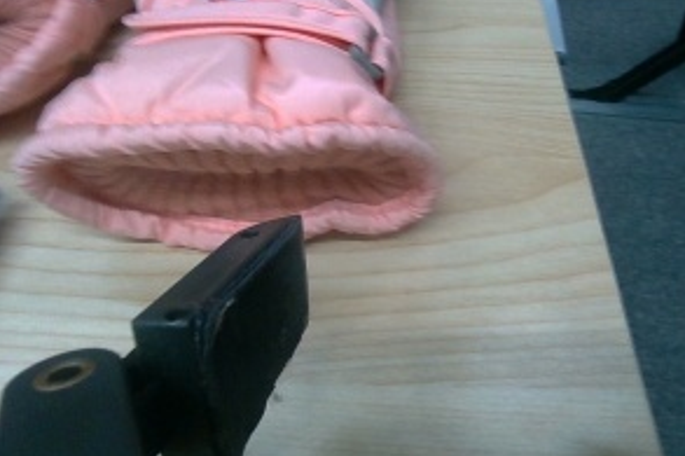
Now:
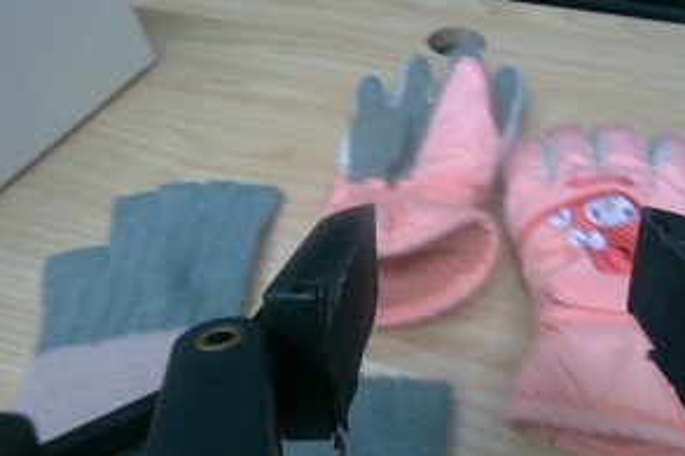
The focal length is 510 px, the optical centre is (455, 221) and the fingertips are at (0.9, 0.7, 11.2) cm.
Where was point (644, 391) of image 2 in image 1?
[226, 93]
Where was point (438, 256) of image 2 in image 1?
out of view
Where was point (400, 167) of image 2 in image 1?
out of view
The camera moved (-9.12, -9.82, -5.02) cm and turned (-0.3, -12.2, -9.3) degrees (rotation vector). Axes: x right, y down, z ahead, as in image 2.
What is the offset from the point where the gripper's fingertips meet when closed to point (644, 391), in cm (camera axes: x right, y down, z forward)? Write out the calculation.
Match in image 1: (226, 93)
Lens distortion: small
With the camera's turn undone = (226, 93) rotated by (0.3, 12.2, 9.3) degrees = (368, 74)
Parallax in y = 74 - 391 = -317 px
Pixels from centre = 74 - 221 = -147 px
Depth = (focal length * move down - pixels from centre * move ahead) / parallax = (510 * (-9.82) - (-147) * (-5.02)) / (-317) = (-5008.2 - 737.94) / (-317) = -5746.14 / (-317) = 18.1 cm
Right of the camera = (x - centre x) * depth / focal length = (644 - 455) * 18.1 / 510 = 6.7 cm
Down from the camera = (y - centre y) * depth / focal length = (391 - 221) * 18.1 / 510 = 6.0 cm
Offset = (right, down, depth) - fingertips = (6.7, 6.0, 18.1) - (0.9, 0.7, 11.2) = (5.8, 5.3, 6.9) cm
Is that point where the fingertips would close? no
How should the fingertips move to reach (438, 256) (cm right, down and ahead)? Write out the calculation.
Match in image 1: out of view, so can't triangulate
Estimated depth ~ 23.6 cm
Right of the camera = (x - centre x) * depth / focal length = (438 - 455) * 23.6 / 510 = -0.8 cm
Down from the camera = (y - centre y) * depth / focal length = (256 - 221) * 23.6 / 510 = 1.6 cm
Offset = (right, down, depth) - fingertips = (-0.8, 1.6, 23.6) - (0.9, 0.7, 11.2) = (-1.7, 0.9, 12.4) cm
Is that point where the fingertips would close? no
